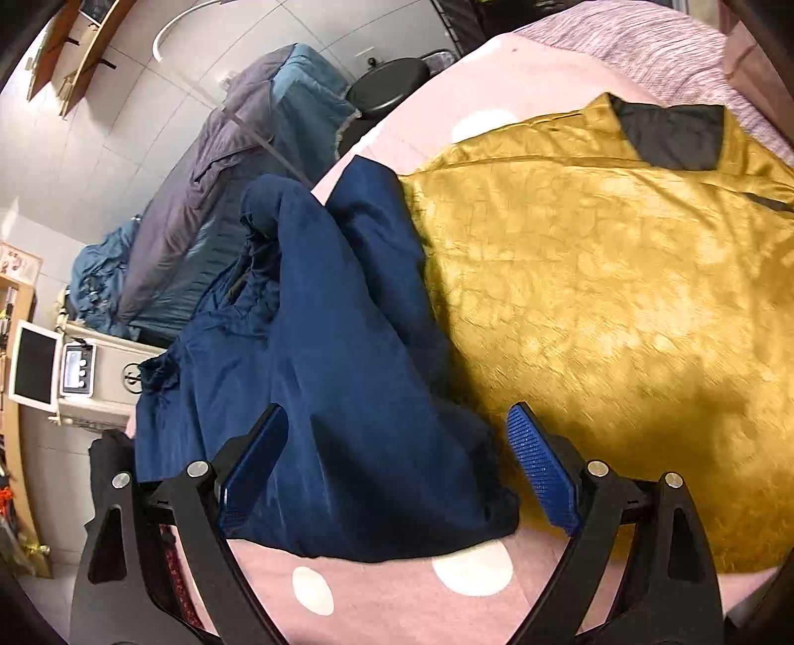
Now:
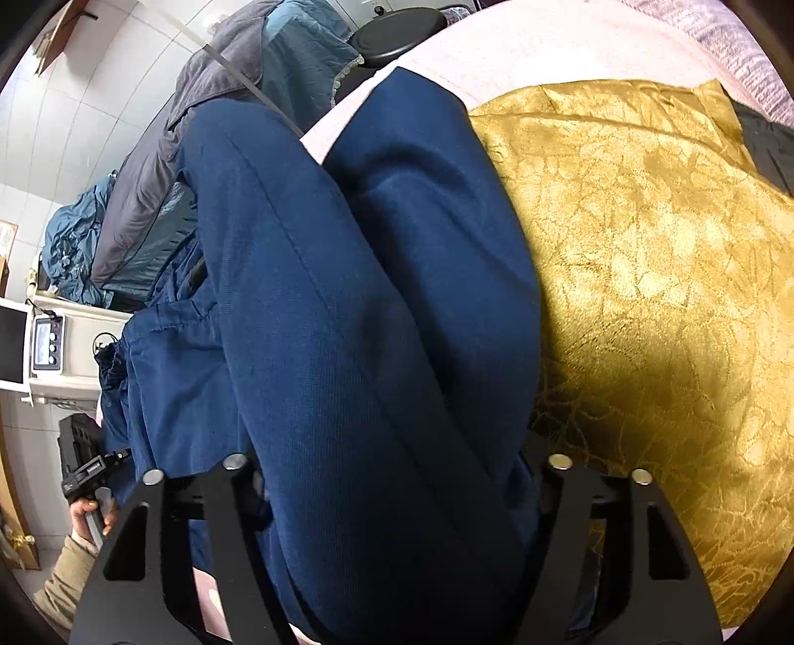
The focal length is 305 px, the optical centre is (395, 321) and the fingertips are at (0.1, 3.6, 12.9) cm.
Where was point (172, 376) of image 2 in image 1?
[222, 359]
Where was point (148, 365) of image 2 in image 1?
[204, 352]
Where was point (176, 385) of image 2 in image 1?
[223, 366]
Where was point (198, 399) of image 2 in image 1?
[239, 375]
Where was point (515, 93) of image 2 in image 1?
[443, 151]
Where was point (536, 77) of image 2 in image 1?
[466, 130]
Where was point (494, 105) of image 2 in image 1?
[428, 163]
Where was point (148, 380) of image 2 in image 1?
[204, 363]
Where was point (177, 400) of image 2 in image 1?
[224, 376]
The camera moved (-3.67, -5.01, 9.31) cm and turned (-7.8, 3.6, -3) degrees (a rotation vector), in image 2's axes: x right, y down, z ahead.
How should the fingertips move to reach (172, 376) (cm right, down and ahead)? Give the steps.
Same point in image 1: (222, 359)
Lens distortion: too large to triangulate
Depth by eye ≈ 17.6 cm
Right of the camera ≈ -16.3 cm
Down from the camera ≈ 4.0 cm
From the fingertips = (right, down, depth) − fingertips = (-16.3, 4.0, 17.6) − (0.1, 3.6, 12.9) = (-16.4, 0.4, 4.7) cm
Is that point where the fingertips would close? no
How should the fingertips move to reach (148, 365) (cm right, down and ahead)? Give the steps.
Same point in image 1: (204, 352)
Lens distortion: too large to triangulate
Depth by eye ≈ 18.4 cm
Right of the camera ≈ -20.1 cm
Down from the camera ≈ 3.6 cm
From the fingertips = (right, down, depth) − fingertips = (-20.1, 3.6, 18.4) − (0.1, 3.6, 12.9) = (-20.2, 0.0, 5.5) cm
Is that point where the fingertips would close? no
